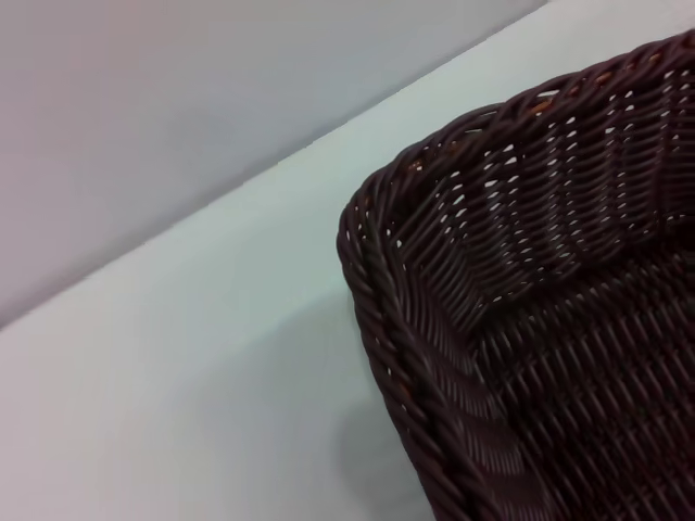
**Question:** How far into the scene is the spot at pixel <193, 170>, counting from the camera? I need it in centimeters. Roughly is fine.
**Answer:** 41 centimeters

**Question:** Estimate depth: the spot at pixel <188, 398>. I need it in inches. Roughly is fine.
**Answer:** 14 inches

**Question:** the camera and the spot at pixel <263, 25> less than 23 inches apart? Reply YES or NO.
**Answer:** YES

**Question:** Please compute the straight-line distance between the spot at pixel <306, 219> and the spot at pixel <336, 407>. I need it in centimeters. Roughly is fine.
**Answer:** 11 centimeters

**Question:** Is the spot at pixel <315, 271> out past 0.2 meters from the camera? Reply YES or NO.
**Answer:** YES

